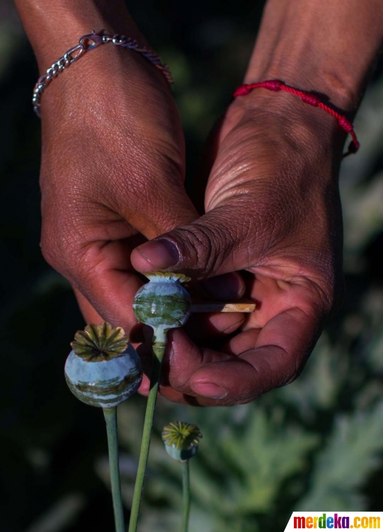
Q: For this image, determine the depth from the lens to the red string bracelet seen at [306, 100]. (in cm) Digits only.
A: 48.1
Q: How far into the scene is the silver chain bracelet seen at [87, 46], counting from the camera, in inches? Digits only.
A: 18.2
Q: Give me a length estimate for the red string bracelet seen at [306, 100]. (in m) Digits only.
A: 0.070
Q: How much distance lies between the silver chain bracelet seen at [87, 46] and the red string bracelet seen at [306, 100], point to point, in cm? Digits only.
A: 11.9
